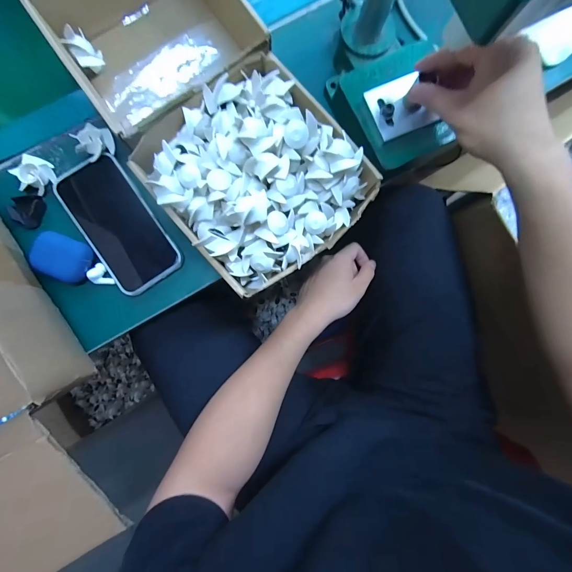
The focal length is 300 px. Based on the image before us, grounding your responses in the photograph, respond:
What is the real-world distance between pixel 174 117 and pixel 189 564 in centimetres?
41.1

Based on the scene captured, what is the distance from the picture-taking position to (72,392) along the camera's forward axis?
910 millimetres

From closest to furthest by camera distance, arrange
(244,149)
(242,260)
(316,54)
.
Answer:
(244,149) → (242,260) → (316,54)

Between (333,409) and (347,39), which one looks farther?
(333,409)

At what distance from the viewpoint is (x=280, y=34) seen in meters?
0.41

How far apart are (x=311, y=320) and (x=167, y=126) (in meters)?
0.27

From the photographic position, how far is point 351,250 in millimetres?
430

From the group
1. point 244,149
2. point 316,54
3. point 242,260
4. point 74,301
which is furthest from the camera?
point 316,54

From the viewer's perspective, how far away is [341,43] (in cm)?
36.2

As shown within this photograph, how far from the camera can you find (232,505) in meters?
0.34

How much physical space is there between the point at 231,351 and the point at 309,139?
33.7cm

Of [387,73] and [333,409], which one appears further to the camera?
[333,409]

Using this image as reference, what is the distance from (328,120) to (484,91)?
0.459ft

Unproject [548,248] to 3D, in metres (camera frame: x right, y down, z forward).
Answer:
(0.255, -0.037, 0.286)

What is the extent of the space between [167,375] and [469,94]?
18.76 inches

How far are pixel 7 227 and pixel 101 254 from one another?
0.12 meters

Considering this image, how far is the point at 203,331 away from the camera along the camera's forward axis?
0.46 m

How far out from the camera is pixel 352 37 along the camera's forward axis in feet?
1.17

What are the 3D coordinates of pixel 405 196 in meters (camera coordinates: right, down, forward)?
(0.174, -0.130, 0.428)

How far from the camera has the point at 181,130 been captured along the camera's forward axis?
0.32 m

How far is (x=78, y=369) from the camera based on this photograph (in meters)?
0.32

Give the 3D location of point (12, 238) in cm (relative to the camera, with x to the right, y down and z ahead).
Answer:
(-32.4, -5.6, 35.0)

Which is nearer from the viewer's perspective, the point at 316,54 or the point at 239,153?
the point at 239,153
